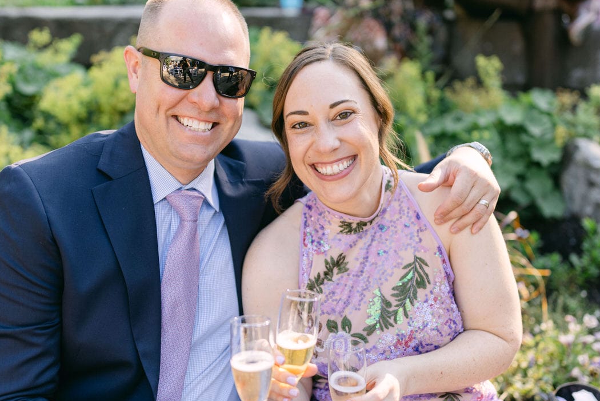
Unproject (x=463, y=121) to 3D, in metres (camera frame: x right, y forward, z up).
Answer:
(1.34, 5.39, 0.65)

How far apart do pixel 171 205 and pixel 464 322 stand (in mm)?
1186

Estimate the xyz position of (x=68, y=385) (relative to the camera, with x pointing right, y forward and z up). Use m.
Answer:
(-0.80, 2.28, -0.64)

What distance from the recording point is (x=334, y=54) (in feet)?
7.98

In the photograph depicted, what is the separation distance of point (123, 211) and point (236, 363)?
2.60 feet

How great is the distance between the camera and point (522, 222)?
5346 millimetres

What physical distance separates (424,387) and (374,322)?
1.00 ft

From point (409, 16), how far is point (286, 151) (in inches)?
156

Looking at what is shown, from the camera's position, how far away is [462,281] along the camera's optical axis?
243 cm

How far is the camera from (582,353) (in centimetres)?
381

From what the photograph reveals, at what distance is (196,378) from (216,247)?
1.61 feet

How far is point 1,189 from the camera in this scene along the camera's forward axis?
220 centimetres

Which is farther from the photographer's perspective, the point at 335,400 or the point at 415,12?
the point at 415,12

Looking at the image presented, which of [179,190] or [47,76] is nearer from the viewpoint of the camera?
[179,190]

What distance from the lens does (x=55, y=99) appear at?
15.0ft

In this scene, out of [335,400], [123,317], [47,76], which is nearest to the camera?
[335,400]

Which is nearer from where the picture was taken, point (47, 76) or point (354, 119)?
point (354, 119)

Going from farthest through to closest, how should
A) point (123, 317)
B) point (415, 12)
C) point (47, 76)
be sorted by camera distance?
1. point (415, 12)
2. point (47, 76)
3. point (123, 317)

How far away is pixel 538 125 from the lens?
5.36 meters

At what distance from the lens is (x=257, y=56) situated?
5.45 metres

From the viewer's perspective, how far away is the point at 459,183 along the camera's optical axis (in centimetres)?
242

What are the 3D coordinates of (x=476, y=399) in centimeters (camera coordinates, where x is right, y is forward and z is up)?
(66, 245, -75)

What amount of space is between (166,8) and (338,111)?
73cm
